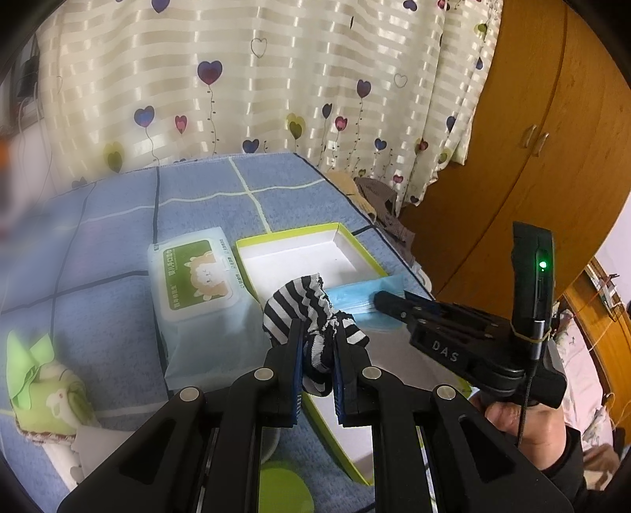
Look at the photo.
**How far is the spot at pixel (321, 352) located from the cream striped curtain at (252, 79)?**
0.581 m

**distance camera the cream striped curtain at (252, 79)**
0.425 m

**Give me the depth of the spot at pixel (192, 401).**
0.061 m

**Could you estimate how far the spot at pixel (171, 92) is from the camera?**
0.363 m

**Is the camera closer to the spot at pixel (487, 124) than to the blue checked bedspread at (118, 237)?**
no

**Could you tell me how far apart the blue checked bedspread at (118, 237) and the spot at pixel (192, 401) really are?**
0.336 m

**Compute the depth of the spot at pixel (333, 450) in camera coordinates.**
0.163 m

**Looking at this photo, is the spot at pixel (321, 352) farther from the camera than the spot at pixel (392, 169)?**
no

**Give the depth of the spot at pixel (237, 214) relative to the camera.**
0.359 m

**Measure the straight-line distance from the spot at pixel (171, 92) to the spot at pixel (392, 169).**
0.795 m

